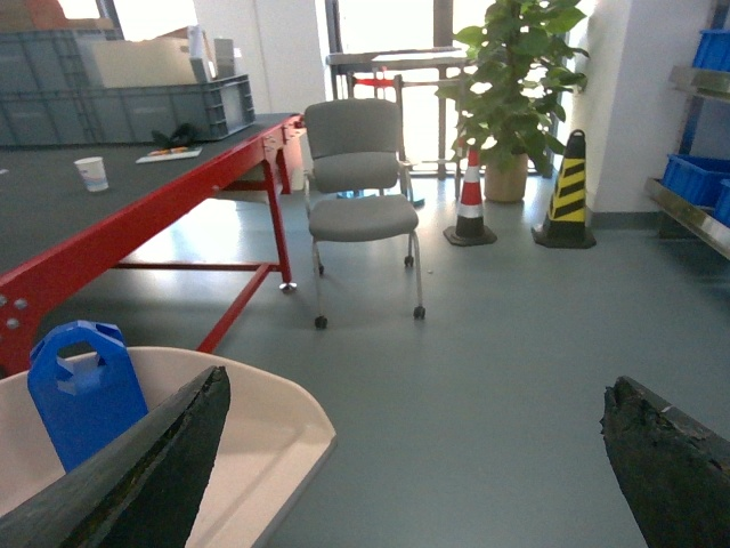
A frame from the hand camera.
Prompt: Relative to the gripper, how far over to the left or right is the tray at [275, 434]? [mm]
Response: 69 millimeters to the left

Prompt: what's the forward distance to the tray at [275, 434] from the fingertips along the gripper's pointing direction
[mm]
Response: 115 millimeters

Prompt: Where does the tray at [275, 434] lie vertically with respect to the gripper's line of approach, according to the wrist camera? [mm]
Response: 147 millimeters down

